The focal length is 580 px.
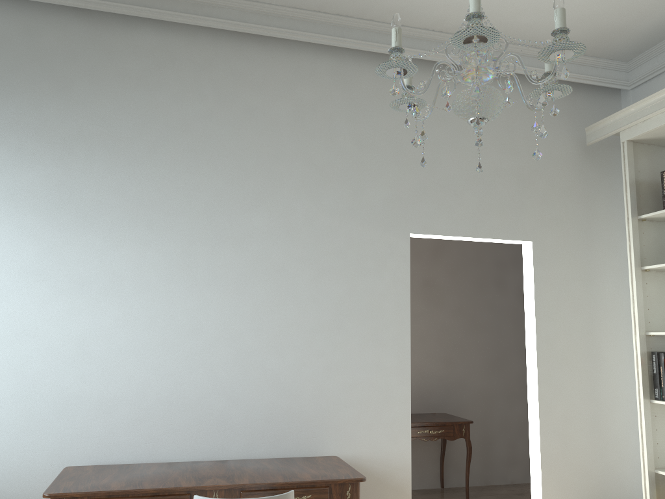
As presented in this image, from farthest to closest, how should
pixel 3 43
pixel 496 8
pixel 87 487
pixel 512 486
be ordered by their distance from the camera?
pixel 512 486, pixel 496 8, pixel 3 43, pixel 87 487

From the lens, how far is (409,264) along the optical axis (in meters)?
3.69

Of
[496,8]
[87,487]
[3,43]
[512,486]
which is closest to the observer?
[87,487]

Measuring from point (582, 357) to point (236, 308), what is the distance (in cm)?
237

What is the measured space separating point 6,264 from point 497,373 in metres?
4.28

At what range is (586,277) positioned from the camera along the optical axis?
4023 mm

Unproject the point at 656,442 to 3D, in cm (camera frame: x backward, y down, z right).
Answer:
(-351, 118, 198)

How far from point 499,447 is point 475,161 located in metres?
2.95

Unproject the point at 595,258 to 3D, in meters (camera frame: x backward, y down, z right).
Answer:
(-4.06, 0.07, 1.85)

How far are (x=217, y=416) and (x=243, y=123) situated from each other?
174cm

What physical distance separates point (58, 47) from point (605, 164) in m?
3.72

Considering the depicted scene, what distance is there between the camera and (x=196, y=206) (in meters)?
3.38

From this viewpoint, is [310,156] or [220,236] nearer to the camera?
[220,236]

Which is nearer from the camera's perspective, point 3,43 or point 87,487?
point 87,487

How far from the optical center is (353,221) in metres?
3.63

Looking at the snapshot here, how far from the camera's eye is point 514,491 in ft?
16.8

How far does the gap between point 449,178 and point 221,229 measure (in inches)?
60.9

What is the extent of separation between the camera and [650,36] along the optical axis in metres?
3.82

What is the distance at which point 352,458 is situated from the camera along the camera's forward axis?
11.2 ft

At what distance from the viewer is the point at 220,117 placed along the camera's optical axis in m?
3.50

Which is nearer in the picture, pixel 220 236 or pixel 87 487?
pixel 87 487

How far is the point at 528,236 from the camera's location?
3945mm

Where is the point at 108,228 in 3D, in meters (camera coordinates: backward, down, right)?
(-3.24, -0.12, -1.26)
